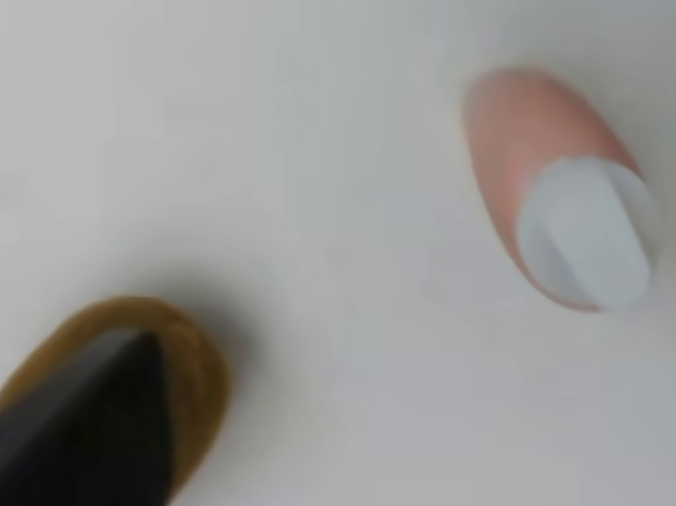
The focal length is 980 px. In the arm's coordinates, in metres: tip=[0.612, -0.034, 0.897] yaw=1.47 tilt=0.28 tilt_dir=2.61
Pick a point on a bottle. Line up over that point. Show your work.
Bottle: pixel (562, 196)
Where the gripper would land: (417, 139)
Offset right in the image ~ 0.024 m
Offset up in the image ~ 0.003 m
Image right, in the arm's axes = (cos(yaw), sin(yaw)) = (cos(1.47), sin(1.47)) = (0.101, 0.995)
Image up, in the arm's axes = (-sin(yaw), cos(yaw)) = (-0.995, 0.101)
Move = offset right * image right + offset up * image up = 0.024 * (0.101, 0.995) + 0.003 * (-0.995, 0.101) = (-0.001, 0.024) m
Target = tip + move = (0.612, -0.034) + (-0.001, 0.024) = (0.611, -0.010) m
Length of the move = sqrt((-0.001)**2 + 0.024**2) = 0.024 m
Already lined up (within 0.02 m)? 0.024 >= 0.02, so no
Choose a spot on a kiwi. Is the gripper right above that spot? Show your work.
Kiwi: pixel (201, 379)
Where the gripper would land: (417, 139)
Offset right in the image ~ -0.061 m
Offset up in the image ~ -0.055 m
Image right, in the arm's axes = (cos(yaw), sin(yaw)) = (cos(1.47), sin(1.47)) = (0.101, 0.995)
Image up, in the arm's axes = (-sin(yaw), cos(yaw)) = (-0.995, 0.101)
Move = offset right * image right + offset up * image up = -0.061 * (0.101, 0.995) + (-0.055) * (-0.995, 0.101) = (0.049, -0.066) m
Target = tip + move = (0.612, -0.034) + (0.049, -0.066) = (0.661, -0.100) m
Length of the move = sqrt(0.049**2 + (-0.066)**2) = 0.082 m
Lined up (within 0.02 m)? 0.082 >= 0.02, so no
